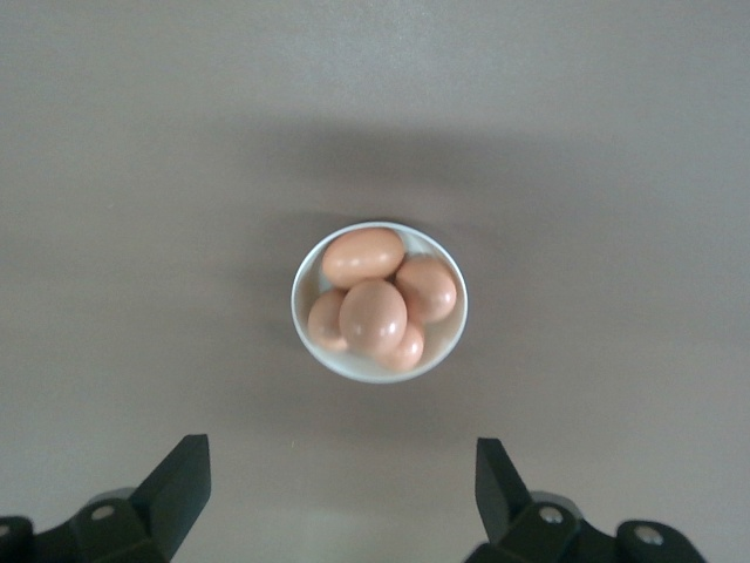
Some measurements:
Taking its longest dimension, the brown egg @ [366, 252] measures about 0.06 m.
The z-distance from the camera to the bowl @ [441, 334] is 0.32 m.
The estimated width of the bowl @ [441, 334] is 0.12 m.
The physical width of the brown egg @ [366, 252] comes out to 0.03 m.
